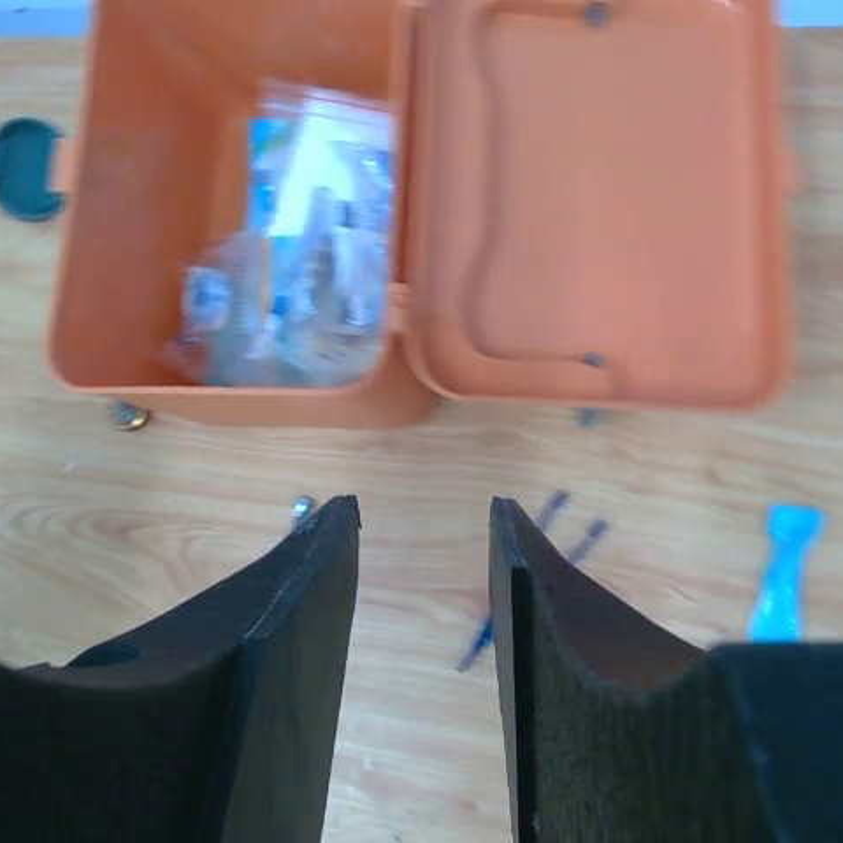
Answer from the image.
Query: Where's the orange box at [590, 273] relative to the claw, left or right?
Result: Right
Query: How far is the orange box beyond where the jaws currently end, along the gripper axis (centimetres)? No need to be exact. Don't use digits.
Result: Nineteen centimetres
